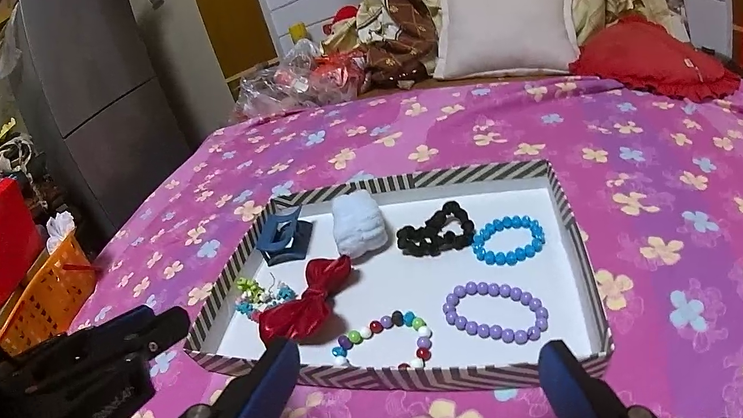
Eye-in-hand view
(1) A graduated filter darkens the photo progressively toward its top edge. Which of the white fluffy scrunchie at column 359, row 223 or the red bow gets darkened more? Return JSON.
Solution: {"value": "the white fluffy scrunchie"}
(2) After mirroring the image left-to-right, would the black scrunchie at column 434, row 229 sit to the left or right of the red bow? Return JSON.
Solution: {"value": "left"}
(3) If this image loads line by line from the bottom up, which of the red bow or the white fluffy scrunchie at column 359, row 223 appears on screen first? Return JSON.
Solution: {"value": "the red bow"}
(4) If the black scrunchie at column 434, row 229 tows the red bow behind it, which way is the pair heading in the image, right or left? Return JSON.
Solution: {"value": "right"}
